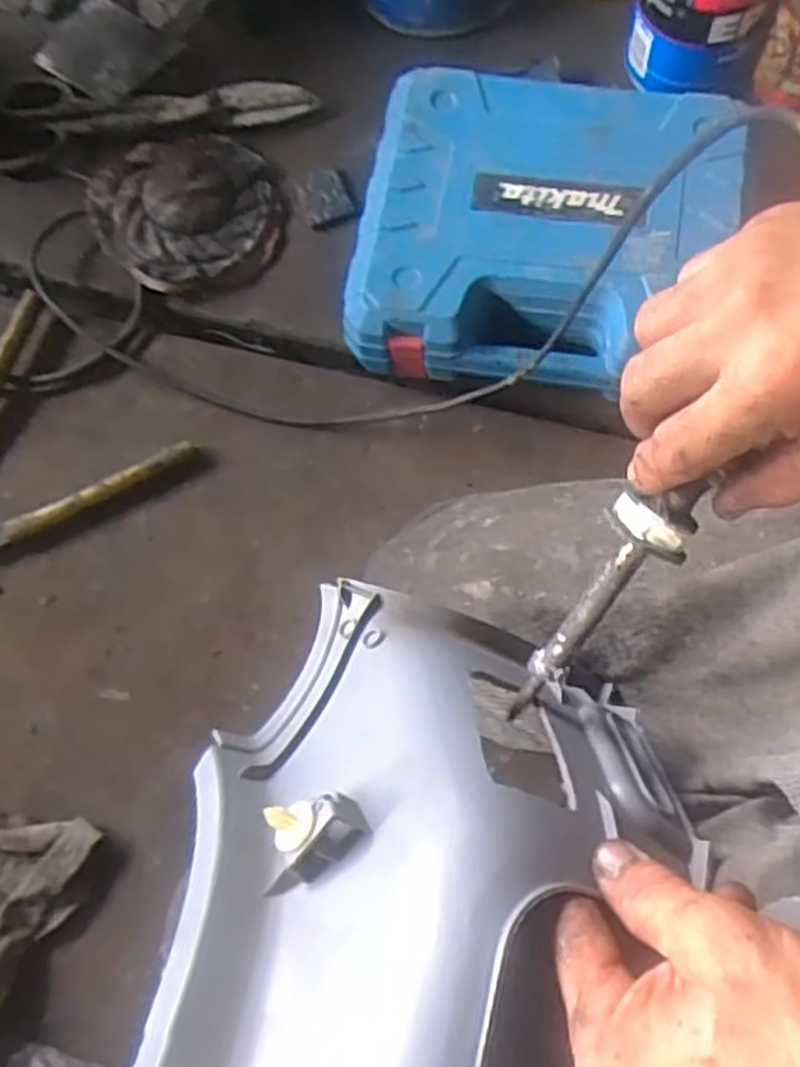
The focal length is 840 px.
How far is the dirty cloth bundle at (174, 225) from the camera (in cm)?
70.9
